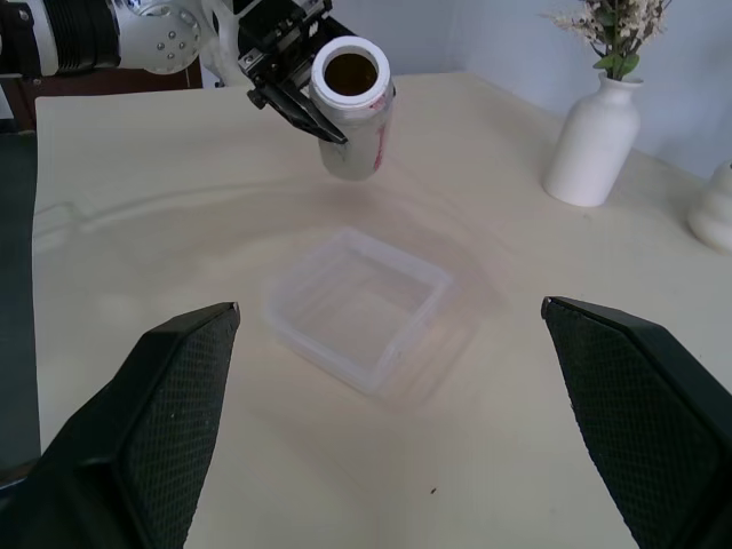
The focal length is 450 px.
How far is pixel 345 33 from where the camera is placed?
0.963ft

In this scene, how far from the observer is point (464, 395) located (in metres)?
0.309

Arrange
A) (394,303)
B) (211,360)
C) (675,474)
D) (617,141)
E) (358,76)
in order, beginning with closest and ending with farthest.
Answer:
(675,474)
(211,360)
(358,76)
(394,303)
(617,141)

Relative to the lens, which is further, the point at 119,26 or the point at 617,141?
the point at 617,141

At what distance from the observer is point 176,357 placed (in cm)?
7.1

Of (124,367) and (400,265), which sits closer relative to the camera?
(124,367)

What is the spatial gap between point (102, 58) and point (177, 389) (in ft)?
1.043

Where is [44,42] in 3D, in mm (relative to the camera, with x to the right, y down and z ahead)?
(-193, -138, 276)

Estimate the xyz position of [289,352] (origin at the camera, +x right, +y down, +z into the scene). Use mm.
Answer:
(-50, 58, 319)

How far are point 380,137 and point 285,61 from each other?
0.262 ft

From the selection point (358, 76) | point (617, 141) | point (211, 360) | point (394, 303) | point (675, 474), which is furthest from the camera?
point (617, 141)

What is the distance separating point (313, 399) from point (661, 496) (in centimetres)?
24.4

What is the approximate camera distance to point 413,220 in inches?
18.88

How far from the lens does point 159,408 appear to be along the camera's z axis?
0.064 metres

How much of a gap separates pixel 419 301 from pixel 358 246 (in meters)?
0.087

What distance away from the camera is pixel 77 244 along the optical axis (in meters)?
0.393

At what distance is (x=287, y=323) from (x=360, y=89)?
170mm

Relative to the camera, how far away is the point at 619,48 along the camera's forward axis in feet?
1.490

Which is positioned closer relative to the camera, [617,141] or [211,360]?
[211,360]

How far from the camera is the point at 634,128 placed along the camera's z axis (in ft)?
1.635

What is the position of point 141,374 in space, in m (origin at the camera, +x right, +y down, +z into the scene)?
(-0.032, 0.015, 0.066)

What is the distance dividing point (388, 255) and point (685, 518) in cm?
36.2

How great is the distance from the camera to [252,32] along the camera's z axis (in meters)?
0.282
